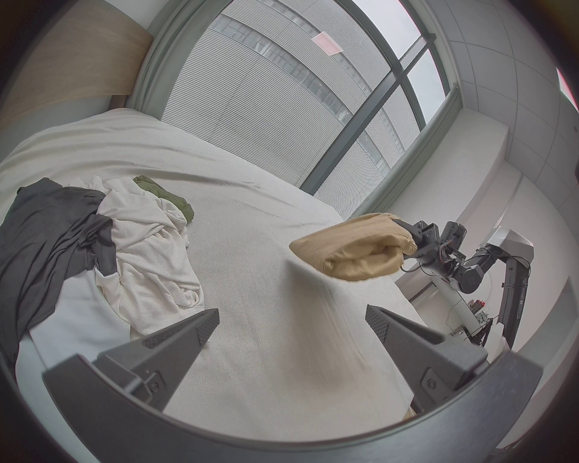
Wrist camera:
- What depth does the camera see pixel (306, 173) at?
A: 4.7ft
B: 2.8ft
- A
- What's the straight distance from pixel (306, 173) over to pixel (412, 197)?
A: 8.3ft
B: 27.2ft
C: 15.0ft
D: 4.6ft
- D
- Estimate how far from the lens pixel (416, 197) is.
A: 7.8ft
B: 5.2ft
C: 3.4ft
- B
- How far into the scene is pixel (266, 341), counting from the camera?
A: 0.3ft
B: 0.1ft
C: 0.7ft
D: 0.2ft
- C
